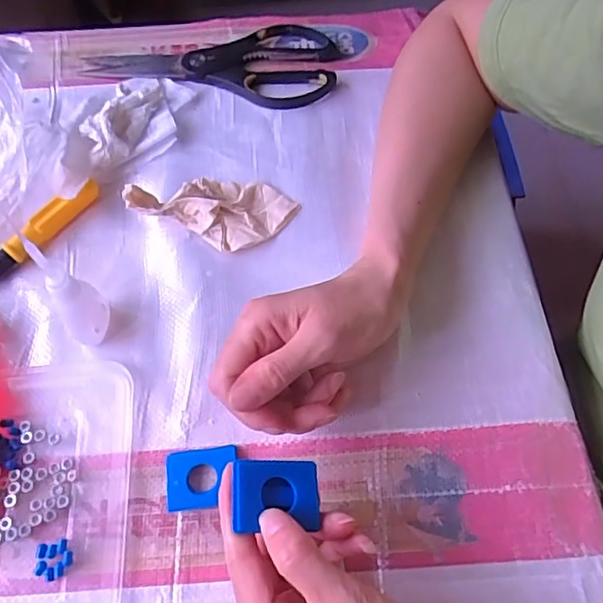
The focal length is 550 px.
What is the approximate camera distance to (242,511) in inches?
10.39

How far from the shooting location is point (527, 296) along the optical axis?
0.378 metres

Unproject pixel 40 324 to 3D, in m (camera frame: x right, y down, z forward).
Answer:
(-0.181, 0.016, 0.383)

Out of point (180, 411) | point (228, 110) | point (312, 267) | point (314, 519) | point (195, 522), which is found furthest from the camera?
point (228, 110)

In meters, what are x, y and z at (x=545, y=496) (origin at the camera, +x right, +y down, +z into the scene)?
(0.139, 0.111, 0.316)

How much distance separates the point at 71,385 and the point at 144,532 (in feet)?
0.348

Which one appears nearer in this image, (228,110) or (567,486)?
(567,486)

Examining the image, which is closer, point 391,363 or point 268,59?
point 391,363

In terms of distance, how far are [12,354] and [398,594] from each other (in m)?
0.281

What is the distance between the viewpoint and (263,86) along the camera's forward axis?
47.8cm

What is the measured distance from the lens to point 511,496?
0.316 metres

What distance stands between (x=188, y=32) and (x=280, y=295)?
0.345 metres

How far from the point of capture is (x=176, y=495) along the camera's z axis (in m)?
0.318

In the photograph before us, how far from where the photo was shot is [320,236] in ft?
1.324

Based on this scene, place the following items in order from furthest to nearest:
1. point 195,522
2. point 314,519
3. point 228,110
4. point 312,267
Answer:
1. point 228,110
2. point 312,267
3. point 195,522
4. point 314,519

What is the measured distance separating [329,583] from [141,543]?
0.129m

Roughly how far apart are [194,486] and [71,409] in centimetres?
9.5

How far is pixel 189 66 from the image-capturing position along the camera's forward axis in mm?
492

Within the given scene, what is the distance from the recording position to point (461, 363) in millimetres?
362

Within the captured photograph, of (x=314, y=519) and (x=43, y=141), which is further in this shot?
(x=43, y=141)

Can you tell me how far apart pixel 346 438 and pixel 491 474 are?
0.284ft

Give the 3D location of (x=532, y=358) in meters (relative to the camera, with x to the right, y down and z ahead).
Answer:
(0.149, 0.037, 0.356)

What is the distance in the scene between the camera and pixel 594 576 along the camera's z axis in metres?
0.299
